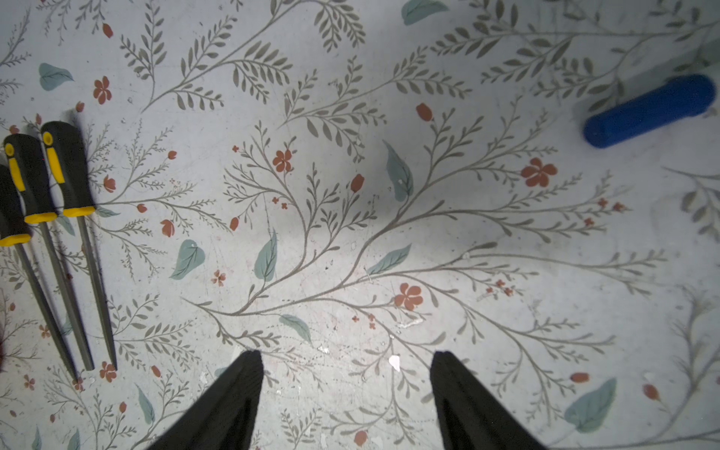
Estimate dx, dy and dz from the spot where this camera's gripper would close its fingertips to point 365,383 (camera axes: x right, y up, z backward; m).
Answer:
(0.010, -0.046, -0.065)

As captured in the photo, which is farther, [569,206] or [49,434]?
[49,434]

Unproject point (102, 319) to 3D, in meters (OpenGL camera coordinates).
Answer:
(-0.193, -0.072, -0.197)

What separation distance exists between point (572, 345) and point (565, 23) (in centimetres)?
15.3

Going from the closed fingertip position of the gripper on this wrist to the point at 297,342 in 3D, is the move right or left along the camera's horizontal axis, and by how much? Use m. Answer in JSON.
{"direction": "left", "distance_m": 0.035}

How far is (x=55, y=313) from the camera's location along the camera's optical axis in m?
0.211

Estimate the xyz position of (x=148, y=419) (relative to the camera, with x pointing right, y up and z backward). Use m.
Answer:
(-0.160, -0.148, -0.201)

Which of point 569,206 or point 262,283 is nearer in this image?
point 569,206

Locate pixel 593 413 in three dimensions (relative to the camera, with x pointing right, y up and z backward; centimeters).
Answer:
(13.1, -9.6, -13.5)

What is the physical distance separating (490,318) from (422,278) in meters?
0.042

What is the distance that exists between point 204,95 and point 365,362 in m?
0.192

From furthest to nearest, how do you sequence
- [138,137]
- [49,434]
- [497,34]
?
1. [49,434]
2. [138,137]
3. [497,34]

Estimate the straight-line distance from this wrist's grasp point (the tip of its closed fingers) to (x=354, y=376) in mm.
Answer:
79

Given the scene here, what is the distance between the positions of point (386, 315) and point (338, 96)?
125mm

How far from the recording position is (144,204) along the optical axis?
0.183m

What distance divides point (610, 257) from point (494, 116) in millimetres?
89

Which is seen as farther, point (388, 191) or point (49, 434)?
point (49, 434)

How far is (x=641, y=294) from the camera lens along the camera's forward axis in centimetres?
12.6

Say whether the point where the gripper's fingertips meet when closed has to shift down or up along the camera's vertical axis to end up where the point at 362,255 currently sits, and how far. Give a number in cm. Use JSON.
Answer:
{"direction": "up", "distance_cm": 3.1}

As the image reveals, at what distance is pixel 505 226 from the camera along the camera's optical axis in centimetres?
13.6

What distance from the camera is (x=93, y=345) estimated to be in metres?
0.206

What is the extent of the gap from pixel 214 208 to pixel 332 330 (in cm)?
10.9

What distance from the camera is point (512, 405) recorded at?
14.4 cm

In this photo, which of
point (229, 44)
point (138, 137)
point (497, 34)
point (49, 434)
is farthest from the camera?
point (49, 434)

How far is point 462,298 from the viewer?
144mm

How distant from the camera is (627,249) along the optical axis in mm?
126

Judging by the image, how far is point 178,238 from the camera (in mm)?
180
